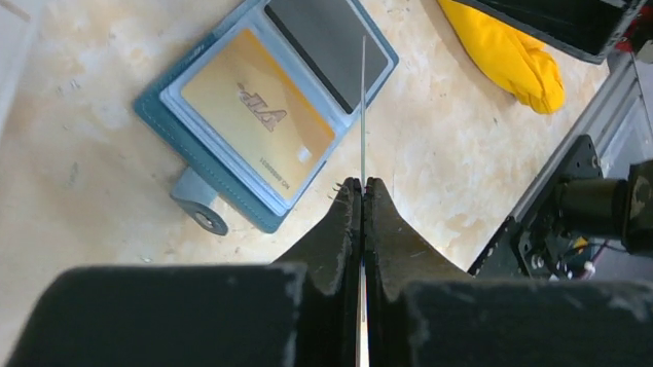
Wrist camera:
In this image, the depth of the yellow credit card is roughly 0.238 m.
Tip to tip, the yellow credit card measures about 0.084 m.
